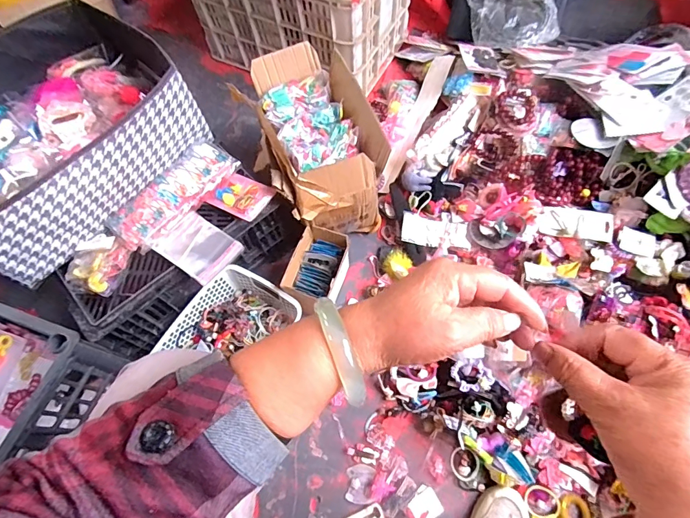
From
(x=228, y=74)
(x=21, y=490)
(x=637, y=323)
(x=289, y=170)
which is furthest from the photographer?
(x=228, y=74)

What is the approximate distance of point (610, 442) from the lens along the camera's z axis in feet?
0.738

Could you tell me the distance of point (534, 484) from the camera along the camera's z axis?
68.3 cm

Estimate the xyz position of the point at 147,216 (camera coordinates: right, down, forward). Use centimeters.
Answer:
(-33.2, -7.2, 68.5)

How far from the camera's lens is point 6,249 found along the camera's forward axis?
1.972 feet

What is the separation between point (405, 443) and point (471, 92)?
772 mm

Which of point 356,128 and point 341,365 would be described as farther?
point 356,128

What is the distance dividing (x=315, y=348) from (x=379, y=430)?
0.544 meters

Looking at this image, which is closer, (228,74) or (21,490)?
(21,490)

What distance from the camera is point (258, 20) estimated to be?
1.003 m

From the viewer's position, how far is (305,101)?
2.655 ft

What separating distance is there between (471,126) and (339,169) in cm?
40.2

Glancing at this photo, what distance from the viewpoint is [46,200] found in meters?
0.582

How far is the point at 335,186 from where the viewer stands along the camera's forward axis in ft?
2.322

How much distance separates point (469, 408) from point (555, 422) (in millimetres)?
441

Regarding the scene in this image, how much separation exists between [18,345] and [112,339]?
218 millimetres

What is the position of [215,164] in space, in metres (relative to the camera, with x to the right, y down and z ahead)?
(-0.229, -0.166, 0.716)

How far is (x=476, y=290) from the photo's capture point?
26.2 centimetres

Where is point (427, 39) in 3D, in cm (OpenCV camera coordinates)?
(23.0, -61.3, 113.5)

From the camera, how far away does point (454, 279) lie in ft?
0.846

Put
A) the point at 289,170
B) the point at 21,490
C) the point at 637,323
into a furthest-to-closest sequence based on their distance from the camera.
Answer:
the point at 637,323 → the point at 289,170 → the point at 21,490

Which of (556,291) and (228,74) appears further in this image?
(228,74)

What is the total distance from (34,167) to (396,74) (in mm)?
890
